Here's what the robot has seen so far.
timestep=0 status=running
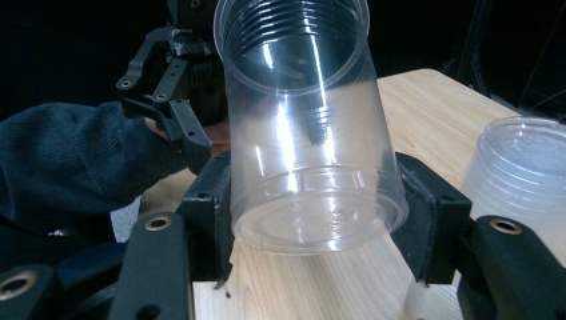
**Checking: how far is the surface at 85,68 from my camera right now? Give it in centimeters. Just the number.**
82.4

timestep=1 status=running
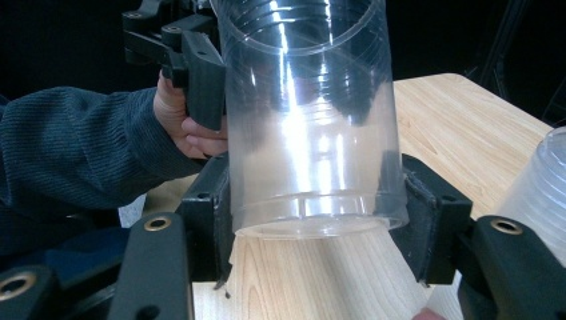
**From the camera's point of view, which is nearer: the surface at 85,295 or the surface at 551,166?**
surface at 85,295

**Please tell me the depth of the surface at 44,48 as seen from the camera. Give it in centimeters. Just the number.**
73.9

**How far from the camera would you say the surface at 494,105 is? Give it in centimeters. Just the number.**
50.0

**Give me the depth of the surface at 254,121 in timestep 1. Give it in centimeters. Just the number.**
8.0

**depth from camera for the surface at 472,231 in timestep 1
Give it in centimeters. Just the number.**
7.2

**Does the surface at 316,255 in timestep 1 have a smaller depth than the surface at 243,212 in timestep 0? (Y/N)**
N

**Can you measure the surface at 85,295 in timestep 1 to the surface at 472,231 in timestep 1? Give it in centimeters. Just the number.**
9.1

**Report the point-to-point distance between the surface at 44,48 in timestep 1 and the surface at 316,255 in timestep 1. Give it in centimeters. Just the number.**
87.1

